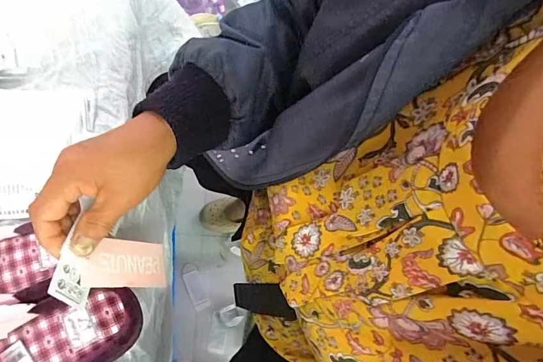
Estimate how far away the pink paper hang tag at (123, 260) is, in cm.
34.9
